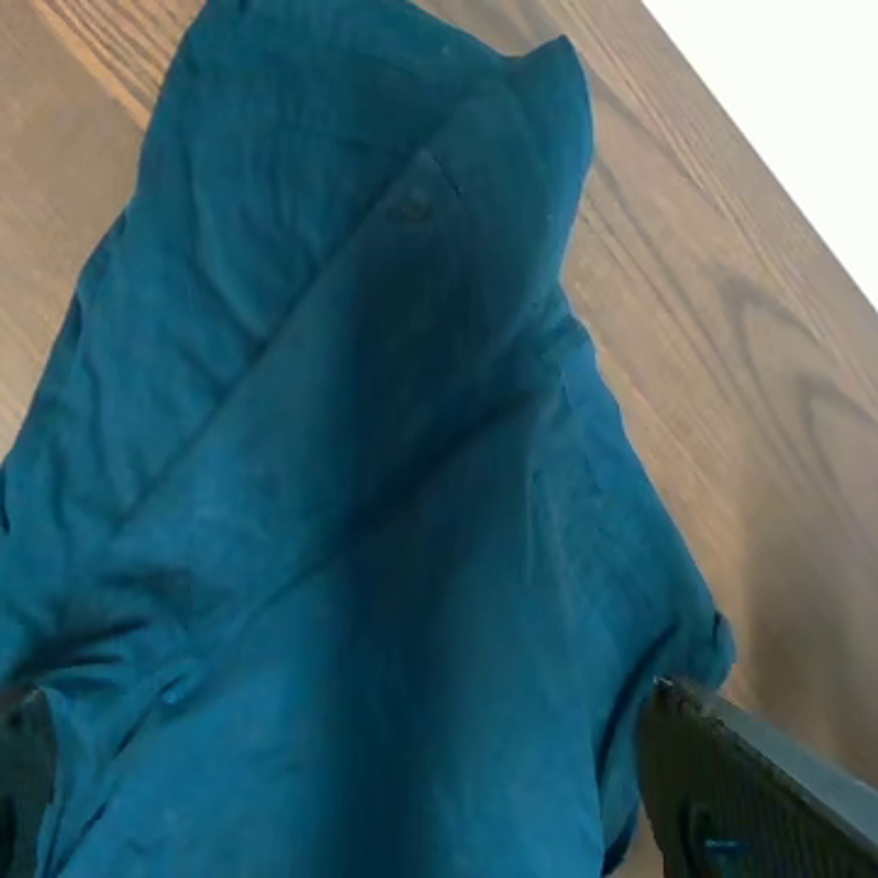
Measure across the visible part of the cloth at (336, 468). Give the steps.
Real size ≈ 42.2 cm
Opposite edges: (55, 344), (731, 644)
Apparent size = √((731 − 55)² + (644 − 344)²) = 740 px
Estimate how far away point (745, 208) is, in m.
0.554
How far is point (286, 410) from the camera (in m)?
0.403
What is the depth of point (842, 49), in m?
0.487
